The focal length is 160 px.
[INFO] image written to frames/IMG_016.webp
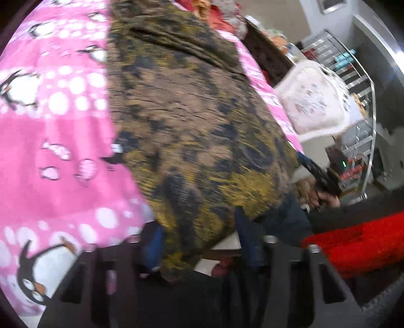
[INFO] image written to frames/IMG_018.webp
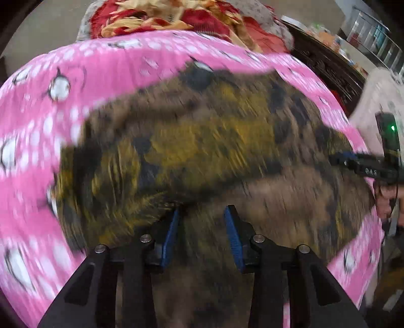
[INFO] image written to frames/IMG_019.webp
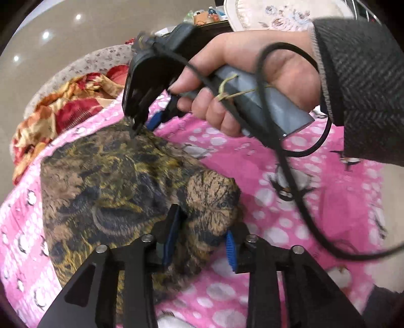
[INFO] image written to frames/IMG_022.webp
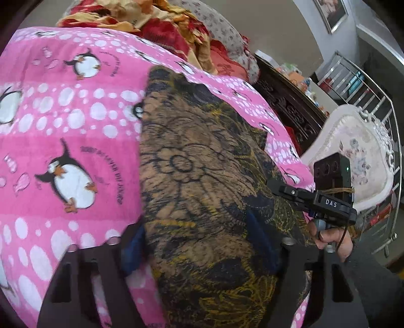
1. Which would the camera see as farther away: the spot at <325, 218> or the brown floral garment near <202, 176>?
The spot at <325, 218> is more distant.
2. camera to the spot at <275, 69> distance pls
That's 40.0 in.
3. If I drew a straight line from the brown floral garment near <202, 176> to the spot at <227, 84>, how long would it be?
That's roughly 17.0 in.
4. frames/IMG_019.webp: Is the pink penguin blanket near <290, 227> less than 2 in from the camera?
no
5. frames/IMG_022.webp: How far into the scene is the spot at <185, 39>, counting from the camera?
About 20.5 in from the camera.
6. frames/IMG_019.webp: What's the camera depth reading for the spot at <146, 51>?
It's roughly 4.5 in from the lens.
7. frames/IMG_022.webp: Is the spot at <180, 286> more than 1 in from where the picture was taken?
yes
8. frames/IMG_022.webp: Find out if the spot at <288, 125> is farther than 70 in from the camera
no
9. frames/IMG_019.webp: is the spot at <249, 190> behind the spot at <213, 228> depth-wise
yes
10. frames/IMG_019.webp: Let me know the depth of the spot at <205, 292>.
The spot at <205, 292> sits about 3.9 in away.
